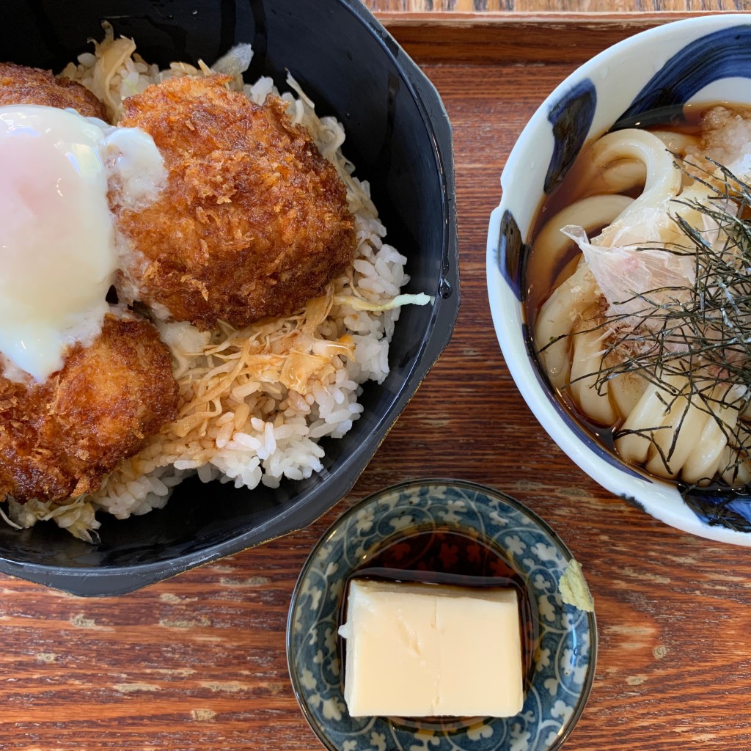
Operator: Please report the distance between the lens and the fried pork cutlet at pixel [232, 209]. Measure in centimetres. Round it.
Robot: 29 centimetres.
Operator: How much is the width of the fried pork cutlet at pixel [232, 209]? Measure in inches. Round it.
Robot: 3 inches.
